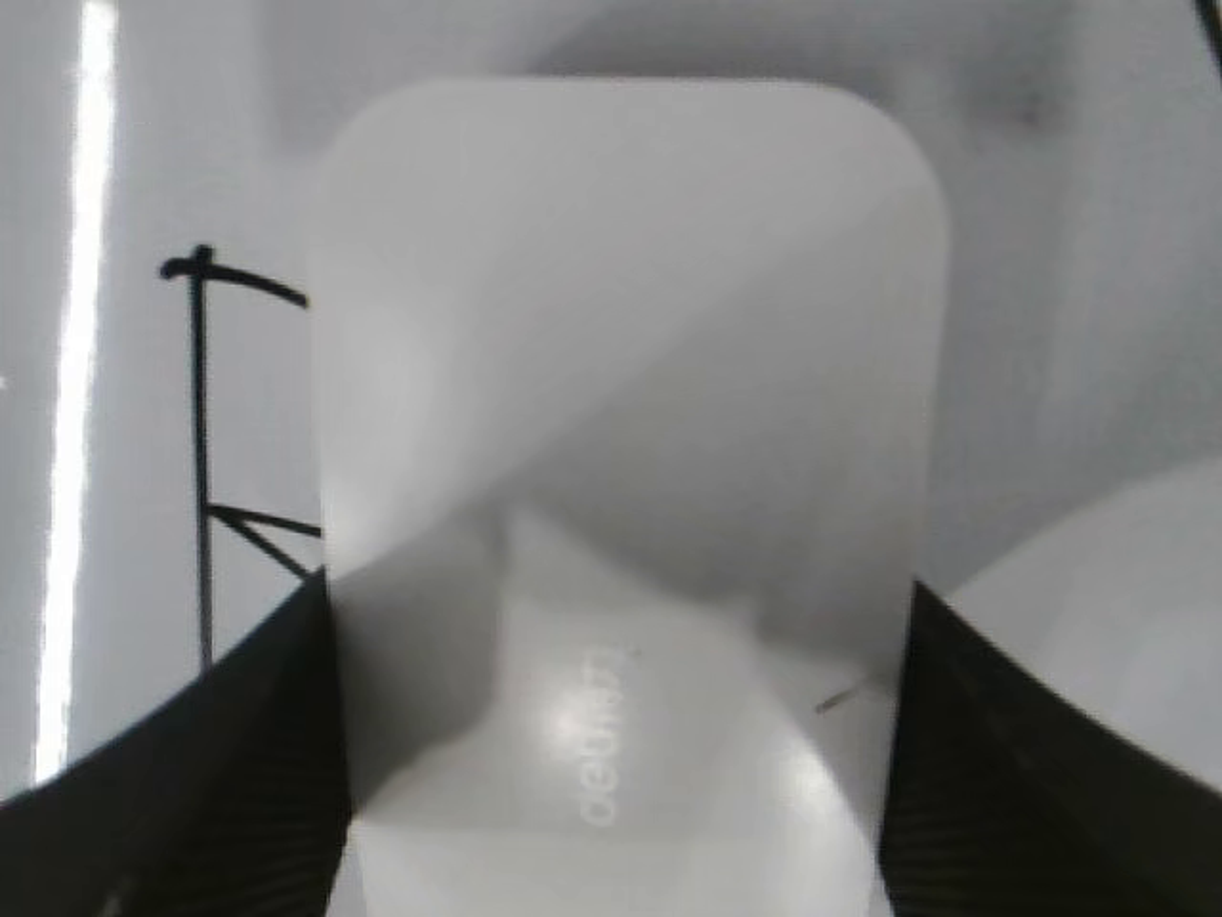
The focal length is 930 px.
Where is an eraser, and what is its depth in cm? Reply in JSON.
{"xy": [631, 440], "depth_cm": 9.1}
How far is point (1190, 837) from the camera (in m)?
0.065
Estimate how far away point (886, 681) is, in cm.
9.6
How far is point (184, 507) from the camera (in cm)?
13.9
